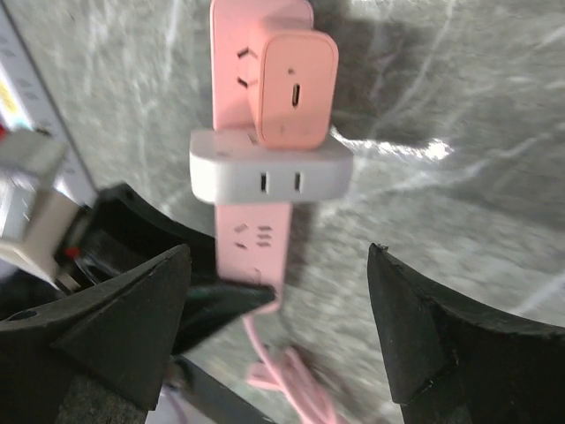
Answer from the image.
If a function returns true when its first argument is nearer the camera, does `check(the white adapter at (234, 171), the pink socket strip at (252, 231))` return true?
=> yes
With depth measured from the camera, does `depth(the white adapter) > depth(the pink socket strip)` hold?
=> no
